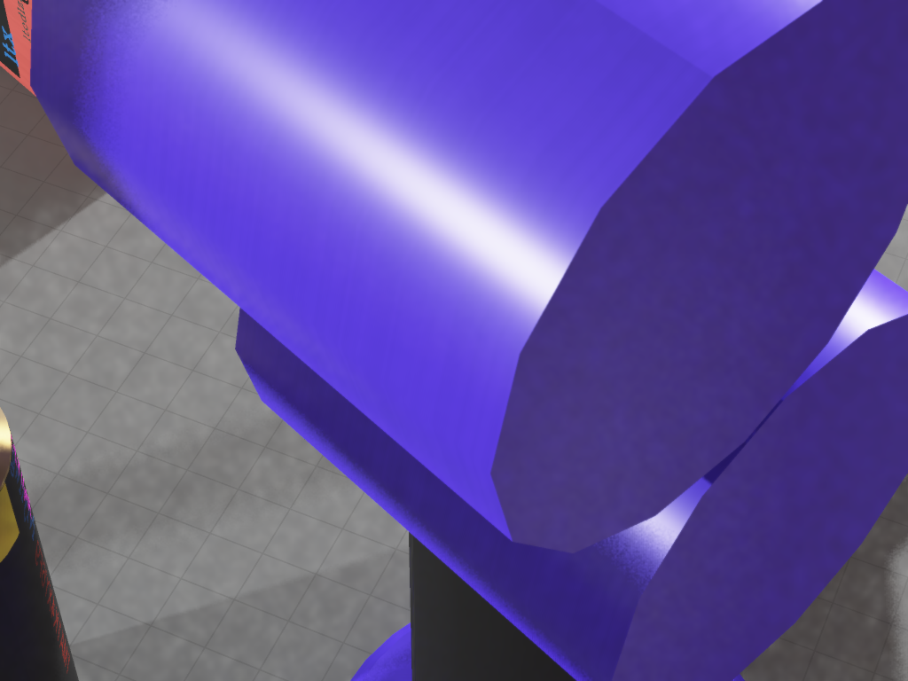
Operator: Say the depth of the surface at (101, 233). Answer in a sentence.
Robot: Its depth is about 0.636 metres.
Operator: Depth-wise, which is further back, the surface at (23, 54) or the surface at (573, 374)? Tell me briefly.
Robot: The surface at (23, 54), I'd say.
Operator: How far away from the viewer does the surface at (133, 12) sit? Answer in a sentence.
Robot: It's about 0.257 metres away.
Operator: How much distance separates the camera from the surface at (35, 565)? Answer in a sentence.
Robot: The surface at (35, 565) sits about 0.442 metres away.
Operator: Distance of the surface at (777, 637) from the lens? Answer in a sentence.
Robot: The camera is 0.366 metres from the surface at (777, 637).
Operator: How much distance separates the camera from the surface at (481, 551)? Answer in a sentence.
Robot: I'd say 0.325 metres.
